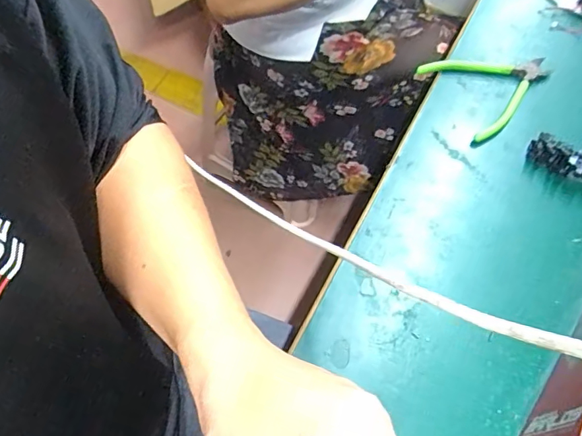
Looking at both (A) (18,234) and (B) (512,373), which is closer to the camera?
(A) (18,234)

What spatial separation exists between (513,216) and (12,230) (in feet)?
1.331

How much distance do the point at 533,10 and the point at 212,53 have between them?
585mm

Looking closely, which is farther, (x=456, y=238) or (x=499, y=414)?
(x=456, y=238)

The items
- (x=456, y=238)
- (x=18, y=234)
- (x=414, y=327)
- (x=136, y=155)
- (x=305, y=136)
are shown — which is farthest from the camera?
(x=305, y=136)

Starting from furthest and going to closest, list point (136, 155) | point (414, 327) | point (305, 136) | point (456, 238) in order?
point (305, 136) → point (456, 238) → point (414, 327) → point (136, 155)

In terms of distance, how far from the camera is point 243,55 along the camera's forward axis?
86.9 centimetres

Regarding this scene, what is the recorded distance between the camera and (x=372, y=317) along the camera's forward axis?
398 millimetres

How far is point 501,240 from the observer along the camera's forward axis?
17.10 inches

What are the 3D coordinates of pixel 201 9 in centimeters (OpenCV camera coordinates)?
(-26.8, -62.6, 144.5)

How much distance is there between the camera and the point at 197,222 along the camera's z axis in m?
0.329

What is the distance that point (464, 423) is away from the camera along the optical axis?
35.4 centimetres

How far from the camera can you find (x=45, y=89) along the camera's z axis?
229mm

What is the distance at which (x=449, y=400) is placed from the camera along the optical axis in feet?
1.195

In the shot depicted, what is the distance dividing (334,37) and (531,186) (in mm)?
412

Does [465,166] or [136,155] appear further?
[465,166]

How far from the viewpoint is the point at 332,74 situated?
0.801m

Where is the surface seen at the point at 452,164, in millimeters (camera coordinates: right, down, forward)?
(159, -53, 474)

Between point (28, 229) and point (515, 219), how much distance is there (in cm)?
39.9

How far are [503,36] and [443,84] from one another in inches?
4.65

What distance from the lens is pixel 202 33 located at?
58.67 inches

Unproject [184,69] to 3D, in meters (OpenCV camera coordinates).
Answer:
(-0.343, -0.480, 1.554)

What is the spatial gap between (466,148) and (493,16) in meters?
0.219
